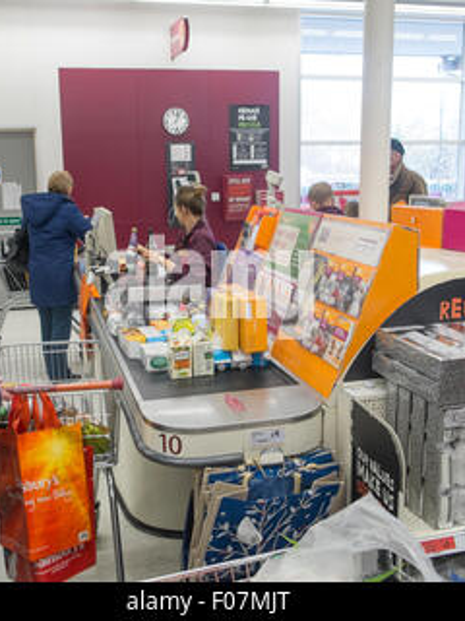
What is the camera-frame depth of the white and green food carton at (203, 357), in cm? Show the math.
Edge pixels: (201, 339), (204, 376)
Actual span across the view ≈ 14.4 cm
Span in the image = √((204 − 201)² + (376 − 339)²) = 37 px
Focal length ≈ 680 px
Depth = focal length × actual span / span in the image = 680 × 14.4 / 37 = 264.6 cm
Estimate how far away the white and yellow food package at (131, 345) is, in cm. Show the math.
Edge pixels: (132, 328), (132, 359)
Actual span across the view ≈ 13.4 cm
Span in the image = 359 − 328 = 31 px
Depth = focal length × actual span / span in the image = 680 × 13.4 / 31 = 293.9 cm
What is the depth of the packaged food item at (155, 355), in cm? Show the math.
Edge pixels: (156, 342), (155, 372)
Actual span across the view ≈ 11.9 cm
Span in the image = √((156 − 155)² + (372 − 342)²) = 30 px
Depth = focal length × actual span / span in the image = 680 × 11.9 / 30 = 269.7 cm
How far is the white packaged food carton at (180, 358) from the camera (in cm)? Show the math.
Edge pixels: (180, 337), (180, 379)
Actual span across the view ≈ 16.3 cm
Span in the image = 379 − 337 = 42 px
Depth = focal length × actual span / span in the image = 680 × 16.3 / 42 = 263.9 cm
